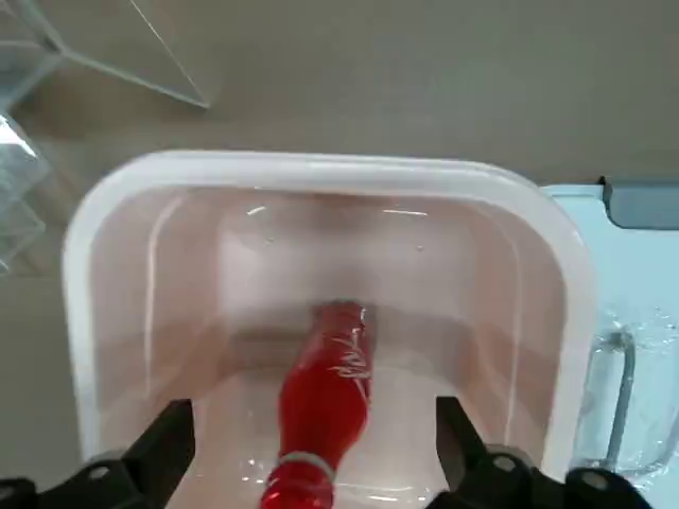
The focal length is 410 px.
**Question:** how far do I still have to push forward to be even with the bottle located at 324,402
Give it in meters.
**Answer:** Approximately 0.05 meters.

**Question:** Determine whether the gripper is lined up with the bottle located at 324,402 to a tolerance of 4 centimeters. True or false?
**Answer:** true

